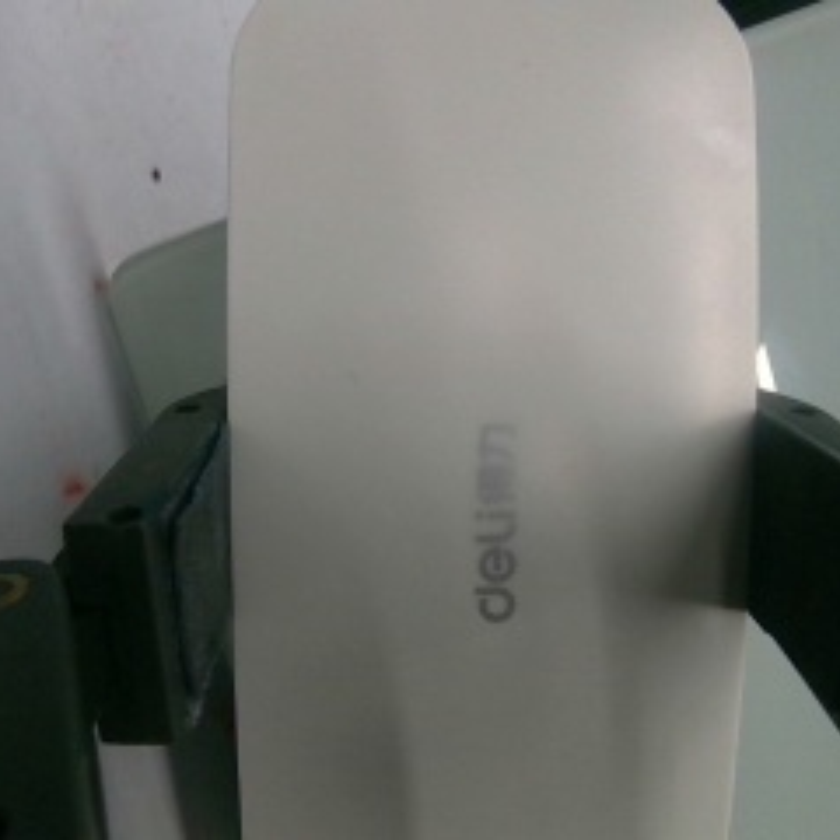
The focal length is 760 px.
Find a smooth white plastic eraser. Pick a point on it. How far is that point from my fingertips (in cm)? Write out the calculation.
Where the fingertips would meet: pixel (482, 463), depth ≈ 11.2 cm
Smooth white plastic eraser: pixel (491, 236), depth ≈ 8.2 cm
Ahead = object depth − fingertip depth = 8.2 − 11.2 = -3.0 cm
Right of the fingertips ≈ -0.1 cm
Down from the fingertips ≈ -2.6 cm
Distance = √(ahead² + right² + down²) = √((-3.0)² + (-0.1)² + (-2.6)²) = 4.0 cm
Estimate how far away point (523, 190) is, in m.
0.082
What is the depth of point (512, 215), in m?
0.082
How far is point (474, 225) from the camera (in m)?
0.082
